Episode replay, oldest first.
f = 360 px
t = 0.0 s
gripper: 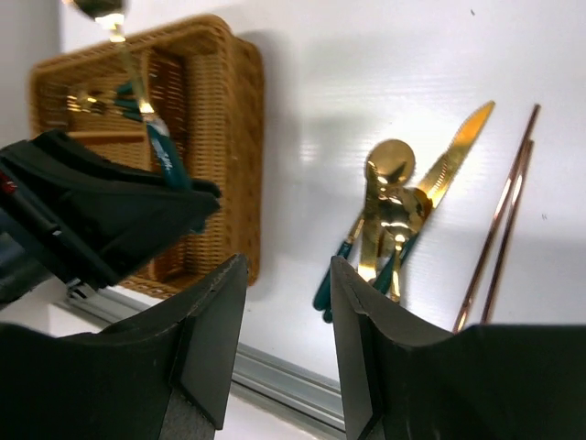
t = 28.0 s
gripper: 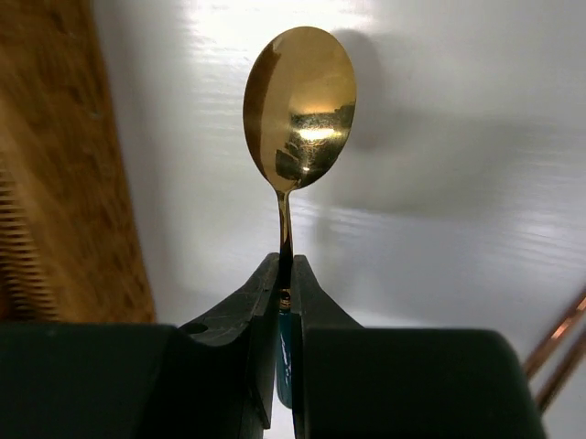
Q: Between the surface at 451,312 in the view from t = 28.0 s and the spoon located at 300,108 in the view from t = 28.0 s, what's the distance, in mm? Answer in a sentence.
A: The distance of the surface at 451,312 in the view from t = 28.0 s from the spoon located at 300,108 in the view from t = 28.0 s is about 133mm.
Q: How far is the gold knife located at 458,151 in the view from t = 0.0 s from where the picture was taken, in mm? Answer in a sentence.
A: The camera is separated from the gold knife located at 458,151 in the view from t = 0.0 s by 289mm.
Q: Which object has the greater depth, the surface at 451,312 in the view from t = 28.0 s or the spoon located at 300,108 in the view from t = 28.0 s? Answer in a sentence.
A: Of the pair the surface at 451,312 in the view from t = 28.0 s and the spoon located at 300,108 in the view from t = 28.0 s, the one farther out is the surface at 451,312 in the view from t = 28.0 s.
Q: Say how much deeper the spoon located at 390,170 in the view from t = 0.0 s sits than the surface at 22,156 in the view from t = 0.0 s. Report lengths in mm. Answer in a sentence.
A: Subtracting the depth of the surface at 22,156 in the view from t = 0.0 s from that of the spoon located at 390,170 in the view from t = 0.0 s gives 120mm.
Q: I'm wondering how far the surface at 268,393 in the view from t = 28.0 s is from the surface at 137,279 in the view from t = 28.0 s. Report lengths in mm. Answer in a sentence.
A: Taking depth into account, the surface at 137,279 in the view from t = 28.0 s and the surface at 268,393 in the view from t = 28.0 s are 143mm apart.
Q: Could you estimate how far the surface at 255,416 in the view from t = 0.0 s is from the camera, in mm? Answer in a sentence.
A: The estimated depth of the surface at 255,416 in the view from t = 0.0 s from the camera is 430mm.
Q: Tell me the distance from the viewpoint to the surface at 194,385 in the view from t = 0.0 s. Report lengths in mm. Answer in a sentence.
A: Along the camera's viewing axis, the surface at 194,385 in the view from t = 0.0 s is 80mm out.
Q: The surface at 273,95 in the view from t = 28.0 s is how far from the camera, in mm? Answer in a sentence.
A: The surface at 273,95 in the view from t = 28.0 s appears at a camera distance of 106mm.
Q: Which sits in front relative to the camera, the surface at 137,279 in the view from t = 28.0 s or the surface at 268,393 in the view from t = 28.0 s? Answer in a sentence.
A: Checking the surface at 137,279 in the view from t = 28.0 s against the surface at 268,393 in the view from t = 28.0 s, the one with less depth is the surface at 268,393 in the view from t = 28.0 s.
